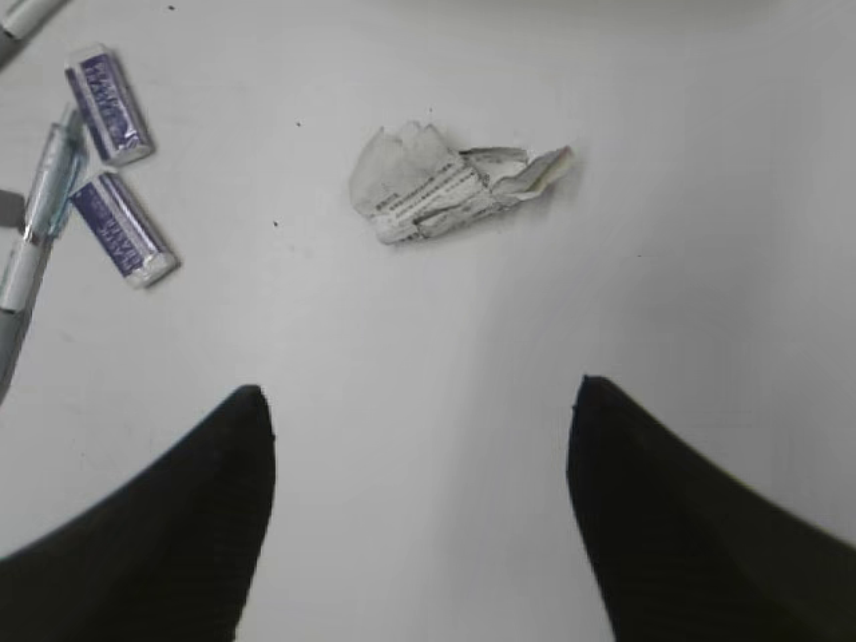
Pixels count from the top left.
The approach depth from the fingertips to the pen @ column 46, row 214 is about 18cm.
Compared with the fingertips, the pen @ column 46, row 214 sits off to the side by 16cm to the left.
Right now, the paper @ column 417, row 187 is 17cm from the gripper tips.
